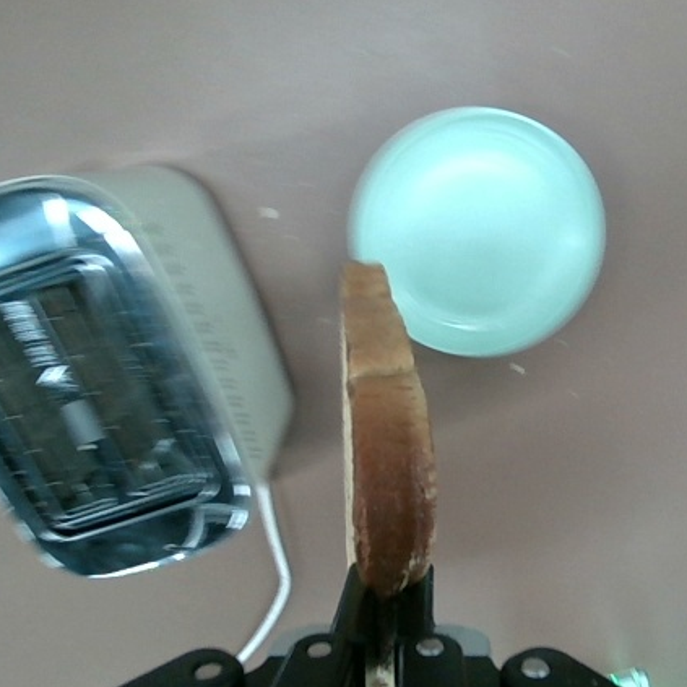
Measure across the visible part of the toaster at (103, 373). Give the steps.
Real size ≈ 24.4 cm
Opposite edges: (24, 179), (179, 558)
Size in the image = √((179 − 24)² + (558 − 179)²) = 409 px
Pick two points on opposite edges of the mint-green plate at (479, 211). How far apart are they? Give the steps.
Real size ≈ 20.9 cm
Opposite edges: (407, 126), (556, 329)
Size in the image = √((556 − 407)² + (329 − 126)²) = 252 px
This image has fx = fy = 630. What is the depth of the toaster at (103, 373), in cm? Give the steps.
Distance = focal length × real size / size in the image = 630 × 24.4 / 409 = 37.6 cm
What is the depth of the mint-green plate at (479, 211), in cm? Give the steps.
Distance = focal length × real size / size in the image = 630 × 20.9 / 252 = 52.2 cm
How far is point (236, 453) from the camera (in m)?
0.39
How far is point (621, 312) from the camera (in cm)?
55.9
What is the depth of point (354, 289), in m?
0.19
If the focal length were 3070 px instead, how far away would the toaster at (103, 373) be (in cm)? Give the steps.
Distance = focal length × real size / size in the image = 3070 × 24.4 / 409 = 183.1 cm
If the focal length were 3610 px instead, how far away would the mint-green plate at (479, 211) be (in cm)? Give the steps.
Distance = focal length × real size / size in the image = 3610 × 20.9 / 252 = 299.4 cm
